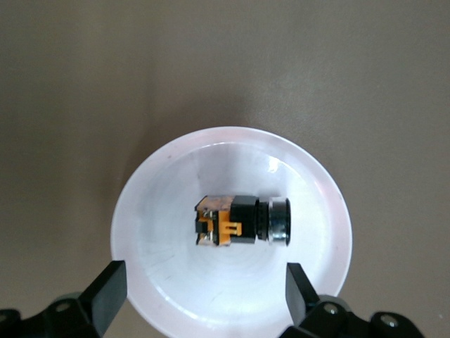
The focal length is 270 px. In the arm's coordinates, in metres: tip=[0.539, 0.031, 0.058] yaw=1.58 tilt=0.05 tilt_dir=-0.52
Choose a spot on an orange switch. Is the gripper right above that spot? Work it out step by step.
Orange switch: at (239, 221)
Spot straight below the gripper: (212, 248)
Error right in the image ≈ 0.019 m
Error up in the image ≈ 0.020 m
Image right, in the arm's axes = (cos(yaw), sin(yaw)) = (cos(1.58), sin(1.58)) = (-0.009, 1.000)
Image up, in the arm's axes = (-sin(yaw), cos(yaw)) = (-1.000, -0.009)
Move = error right · image right + error up · image up = 0.019 · (-0.009, 1.000) + 0.020 · (-1.000, -0.009) = (-0.020, 0.019) m
New position = tip + move = (0.539, 0.031) + (-0.020, 0.019) = (0.519, 0.050) m
Distance to move = √((-0.020)² + 0.019²) = 0.028 m
Lined up (within 0.02 m)? 0.028 ≥ 0.02, so no
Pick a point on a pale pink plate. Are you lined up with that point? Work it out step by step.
Pale pink plate: at (176, 177)
Spot straight below the gripper: (212, 248)
Error right in the image ≈ -0.030 m
Error up in the image ≈ 0.045 m
Image right, in the arm's axes = (cos(yaw), sin(yaw)) = (cos(1.58), sin(1.58)) = (-0.009, 1.000)
Image up, in the arm's axes = (-sin(yaw), cos(yaw)) = (-1.000, -0.009)
Move = error right · image right + error up · image up = -0.030 · (-0.009, 1.000) + 0.045 · (-1.000, -0.009) = (-0.045, -0.030) m
New position = tip + move = (0.539, 0.031) + (-0.045, -0.030) = (0.494, 0.001) m
Distance to move = √((-0.045)² + (-0.030)²) = 0.054 m
Lined up (within 0.02 m)? 0.054 ≥ 0.02, so no
